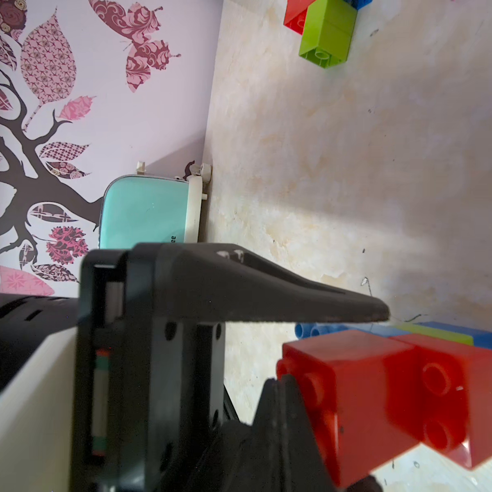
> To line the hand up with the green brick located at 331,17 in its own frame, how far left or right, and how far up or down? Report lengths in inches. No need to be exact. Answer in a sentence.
In gripper coordinates, pointing the fingers straight at the green brick located at 331,17 calls for a shift of 2 inches to the right and 5 inches up.
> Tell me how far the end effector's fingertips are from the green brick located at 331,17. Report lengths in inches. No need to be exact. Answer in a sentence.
The green brick located at 331,17 sits 10 inches from the gripper's fingertips.
